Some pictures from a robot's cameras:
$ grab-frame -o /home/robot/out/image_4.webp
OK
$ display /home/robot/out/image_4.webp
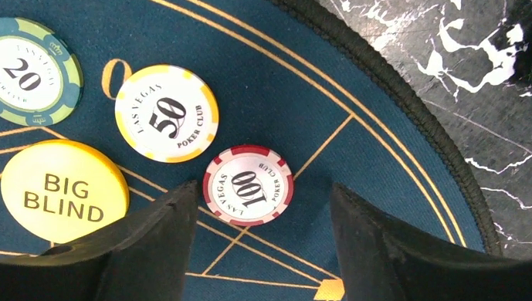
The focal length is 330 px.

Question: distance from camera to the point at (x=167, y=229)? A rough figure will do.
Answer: about 4 in

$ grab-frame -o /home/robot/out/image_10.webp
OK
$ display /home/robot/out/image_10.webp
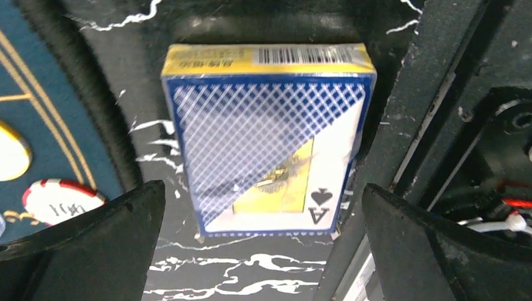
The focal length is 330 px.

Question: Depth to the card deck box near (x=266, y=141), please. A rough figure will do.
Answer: about 5 in

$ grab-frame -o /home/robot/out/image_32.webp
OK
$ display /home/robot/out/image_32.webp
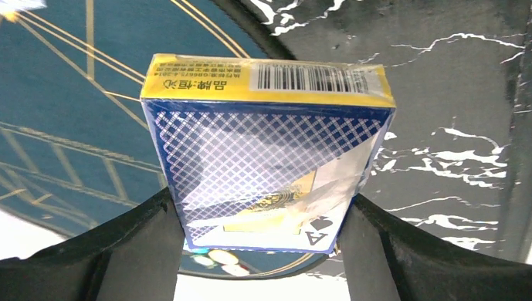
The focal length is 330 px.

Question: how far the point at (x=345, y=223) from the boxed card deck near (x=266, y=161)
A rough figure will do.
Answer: about 2 in

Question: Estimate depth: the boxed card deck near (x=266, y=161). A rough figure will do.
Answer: about 4 in

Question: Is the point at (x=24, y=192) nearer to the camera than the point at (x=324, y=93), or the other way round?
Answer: the point at (x=324, y=93)

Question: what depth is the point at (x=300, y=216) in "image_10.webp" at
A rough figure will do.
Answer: about 6 in

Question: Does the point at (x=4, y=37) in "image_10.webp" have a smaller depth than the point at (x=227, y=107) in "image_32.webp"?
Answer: no

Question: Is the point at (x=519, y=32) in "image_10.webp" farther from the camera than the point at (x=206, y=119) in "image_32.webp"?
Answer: yes

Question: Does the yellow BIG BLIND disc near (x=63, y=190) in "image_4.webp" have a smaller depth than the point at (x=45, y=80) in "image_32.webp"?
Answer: yes

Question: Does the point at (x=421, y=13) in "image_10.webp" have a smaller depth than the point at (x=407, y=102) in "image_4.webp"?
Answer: yes

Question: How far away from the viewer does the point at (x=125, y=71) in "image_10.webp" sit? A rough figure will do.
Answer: about 5 in

